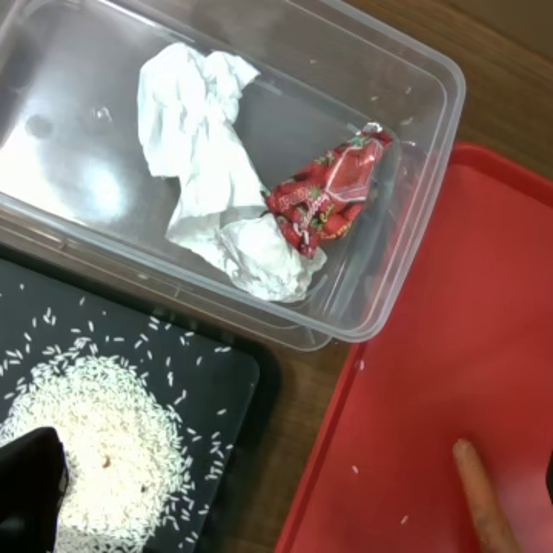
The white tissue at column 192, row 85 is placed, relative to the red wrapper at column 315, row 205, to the left in this shot.
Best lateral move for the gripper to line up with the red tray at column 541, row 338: right.
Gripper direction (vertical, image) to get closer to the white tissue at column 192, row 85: up.
